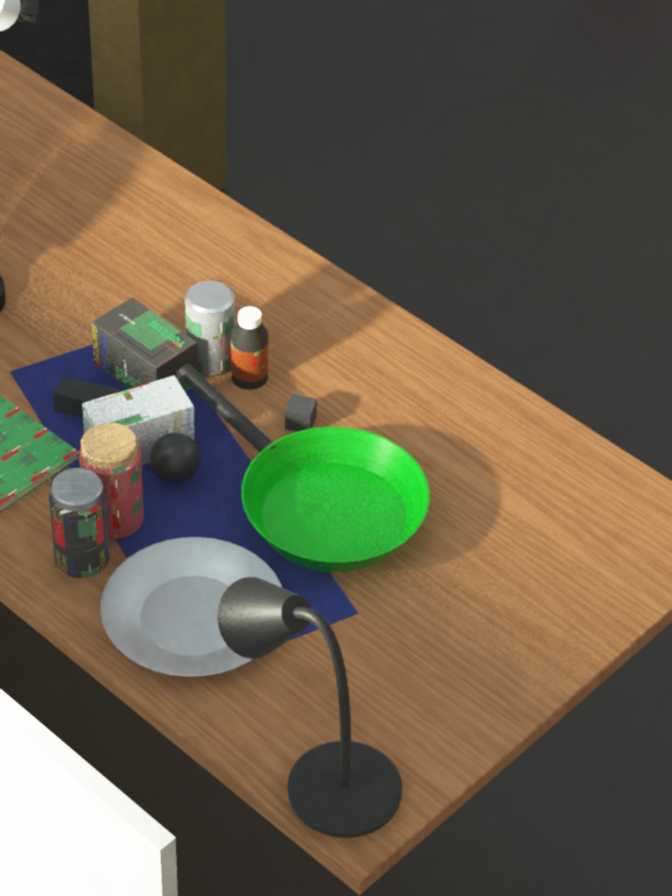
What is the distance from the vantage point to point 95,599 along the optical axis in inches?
110.37

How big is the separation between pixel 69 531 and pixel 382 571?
39.8 cm

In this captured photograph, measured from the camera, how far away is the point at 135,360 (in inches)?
118.82

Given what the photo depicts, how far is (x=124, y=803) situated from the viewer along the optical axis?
2.129 meters

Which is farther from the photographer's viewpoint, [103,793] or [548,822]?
[548,822]

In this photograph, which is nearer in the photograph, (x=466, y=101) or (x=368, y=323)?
(x=368, y=323)

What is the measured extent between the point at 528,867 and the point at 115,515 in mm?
959

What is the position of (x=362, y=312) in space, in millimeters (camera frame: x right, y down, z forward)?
(38, -191, 3197)

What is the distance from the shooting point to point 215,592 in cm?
281.0

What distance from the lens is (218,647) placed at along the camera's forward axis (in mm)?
2747

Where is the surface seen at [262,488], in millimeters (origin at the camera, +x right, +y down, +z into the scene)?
(-94, 53, 2925)

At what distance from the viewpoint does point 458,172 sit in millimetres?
4577

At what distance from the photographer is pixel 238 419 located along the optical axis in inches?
116.43

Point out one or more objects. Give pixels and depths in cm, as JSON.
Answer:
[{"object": "jar", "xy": [116, 474], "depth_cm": 278.6}, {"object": "cube", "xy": [300, 413], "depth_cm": 299.9}]

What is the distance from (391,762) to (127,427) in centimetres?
54.3

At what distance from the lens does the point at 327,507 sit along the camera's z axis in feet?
9.578

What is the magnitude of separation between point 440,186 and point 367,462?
1.675 meters

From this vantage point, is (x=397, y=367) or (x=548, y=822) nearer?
(x=397, y=367)
